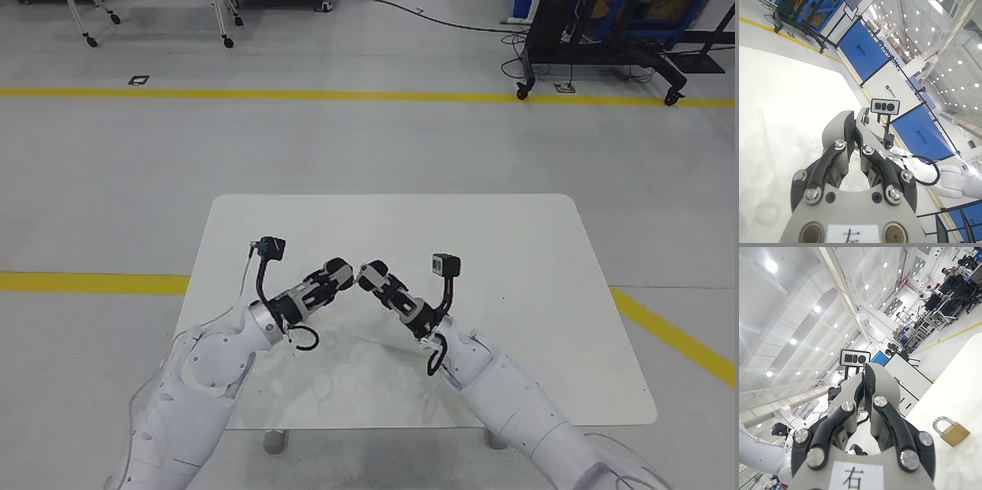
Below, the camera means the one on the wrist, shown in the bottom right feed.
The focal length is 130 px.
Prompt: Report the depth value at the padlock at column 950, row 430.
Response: 23.4 centimeters, roughly.

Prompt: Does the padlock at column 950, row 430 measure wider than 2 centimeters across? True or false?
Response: True.

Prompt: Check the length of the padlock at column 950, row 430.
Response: Looks like 6.4 centimeters.

